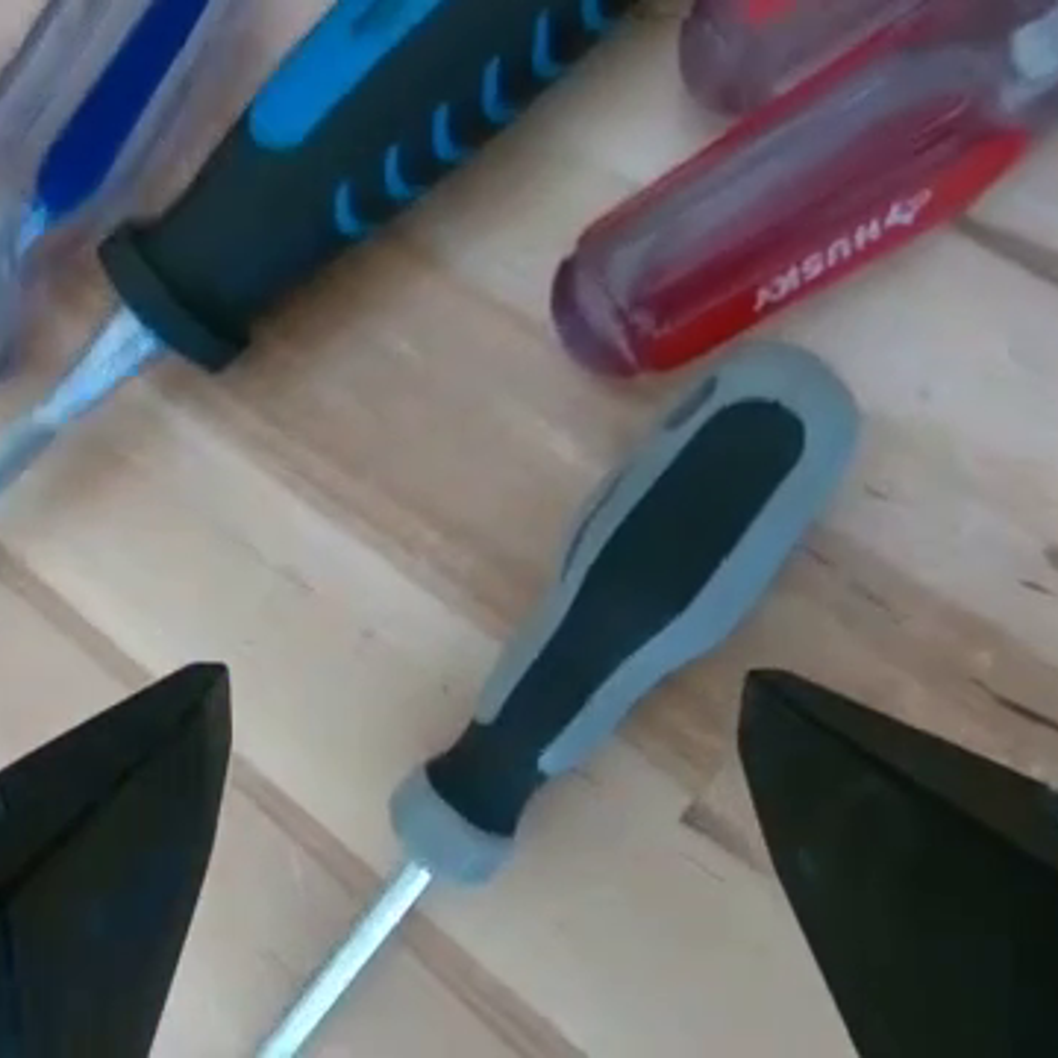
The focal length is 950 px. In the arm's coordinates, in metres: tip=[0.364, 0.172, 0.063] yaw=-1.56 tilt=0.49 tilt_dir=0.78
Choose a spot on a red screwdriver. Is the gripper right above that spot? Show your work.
Red screwdriver: pixel (877, 148)
Where the gripper would land: (562, 646)
Offset right in the image ≈ 0.045 m
Offset up in the image ≈ 0.074 m
Image right, in the arm's axes = (cos(yaw), sin(yaw)) = (cos(-1.56), sin(-1.56)) = (0.011, -1.000)
Image up, in the arm's axes = (-sin(yaw), cos(yaw)) = (1.000, 0.011)
Move = offset right · image right + offset up · image up = 0.045 · (0.011, -1.000) + 0.074 · (1.000, 0.011) = (0.074, -0.044) m
New position = tip + move = (0.364, 0.172) + (0.074, -0.044) = (0.438, 0.128) m
Distance to move = √(0.074² + (-0.044)²) = 0.086 m
Lined up (within 0.02 m)? 0.086 ≥ 0.02, so no
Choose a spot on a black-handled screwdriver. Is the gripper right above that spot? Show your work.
Black-handled screwdriver: pixel (695, 524)
Where the gripper would land: (562, 646)
Offset right in the image ≈ 0.020 m
Offset up in the image ≈ 0.020 m
Image right, in the arm's axes = (cos(yaw), sin(yaw)) = (cos(-1.56), sin(-1.56)) = (0.011, -1.000)
Image up, in the arm's axes = (-sin(yaw), cos(yaw)) = (1.000, 0.011)
Move = offset right · image right + offset up · image up = 0.020 · (0.011, -1.000) + 0.020 · (1.000, 0.011) = (0.020, -0.020) m
New position = tip + move = (0.364, 0.172) + (0.020, -0.020) = (0.384, 0.152) m
Distance to move = √(0.020² + (-0.020)²) = 0.028 m
Lined up (within 0.02 m)? 0.028 ≥ 0.02, so no
